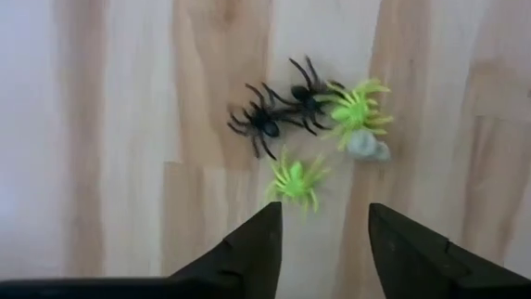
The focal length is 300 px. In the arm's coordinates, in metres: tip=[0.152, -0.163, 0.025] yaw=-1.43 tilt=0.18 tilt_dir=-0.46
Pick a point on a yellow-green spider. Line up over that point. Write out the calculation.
Yellow-green spider: pixel (296, 180)
Spot straight below the gripper: (313, 190)
Offset right in the picture ≈ -0.008 m
Offset up in the picture ≈ 0.005 m
Picture right, in the arm's axes = (cos(yaw), sin(yaw)) = (cos(-1.43), sin(-1.43)) = (0.140, -0.990)
Picture up, in the arm's axes = (-sin(yaw), cos(yaw)) = (0.990, 0.140)
Move = offset right · picture right + offset up · picture up = -0.008 · (0.140, -0.990) + 0.005 · (0.990, 0.140) = (0.004, 0.009) m
New position = tip + move = (0.152, -0.163) + (0.004, 0.009) = (0.156, -0.154) m
Length of the move = √(0.004² + 0.009²) = 0.010 m
Lined up to begin with (within 0.02 m)? 0.010 < 0.02, so yes
